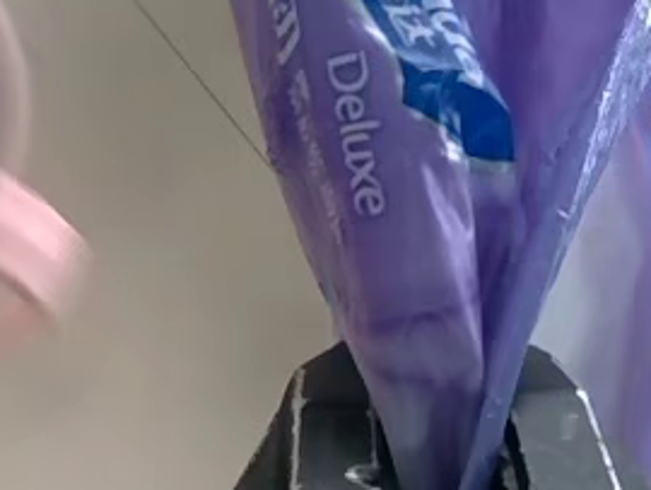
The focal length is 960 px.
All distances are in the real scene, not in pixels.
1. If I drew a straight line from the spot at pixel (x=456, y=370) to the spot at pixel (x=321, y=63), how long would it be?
approx 2.8 cm
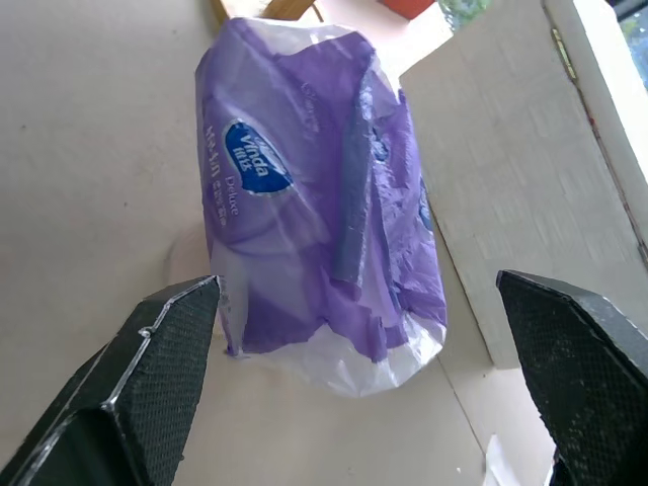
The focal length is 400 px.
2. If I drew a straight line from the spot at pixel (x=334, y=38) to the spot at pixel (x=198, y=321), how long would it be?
approx 12.0 cm
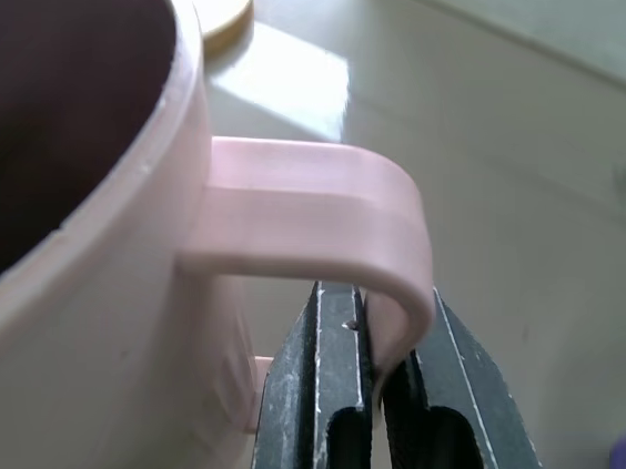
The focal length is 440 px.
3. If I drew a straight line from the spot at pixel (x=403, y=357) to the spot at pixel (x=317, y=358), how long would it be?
approx 1.3 cm
